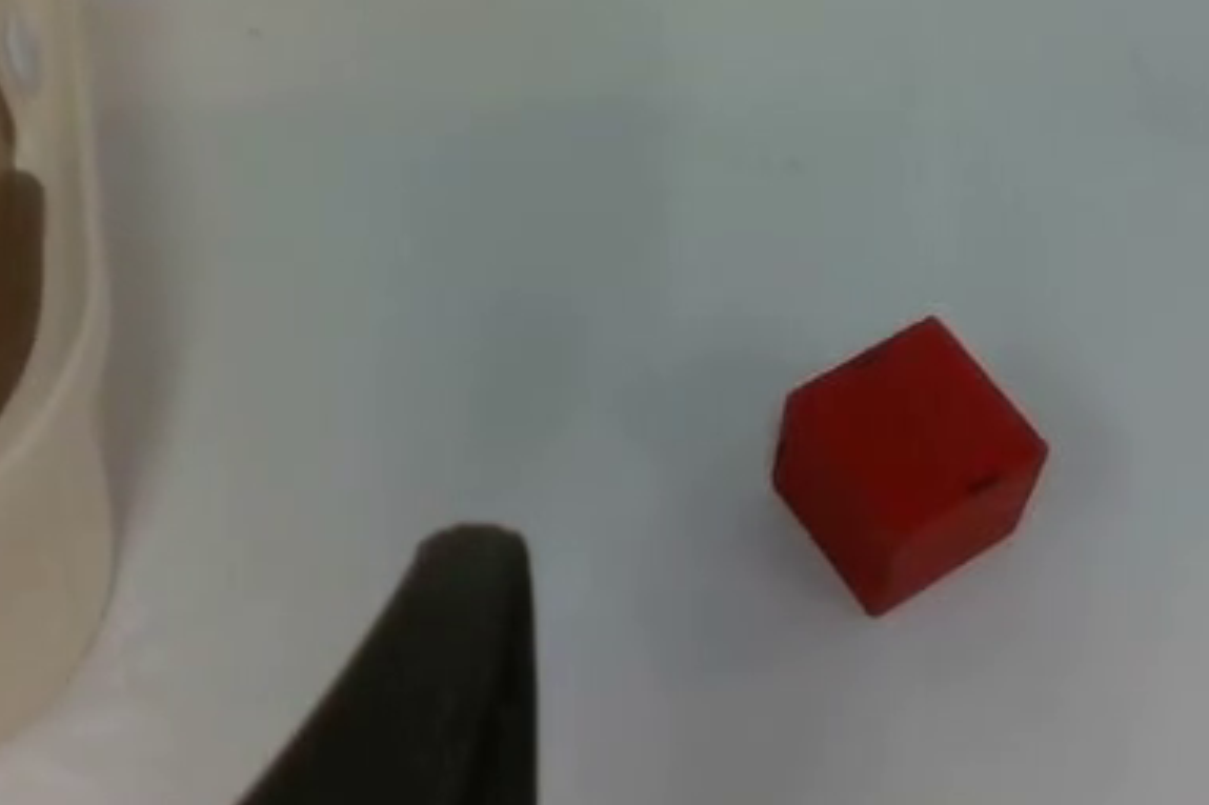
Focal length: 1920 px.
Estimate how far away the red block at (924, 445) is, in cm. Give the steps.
Real size ≈ 6.8 cm
Opposite edges: (808, 532), (998, 391)
Size in pixels = √((998 − 808)² + (532 − 391)²) = 237 px
Depth = focal length × real size / size in pixels = 1920 × 6.8 / 237 = 55.1 cm
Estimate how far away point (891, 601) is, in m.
0.522
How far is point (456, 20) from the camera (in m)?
0.672
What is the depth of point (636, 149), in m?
0.636
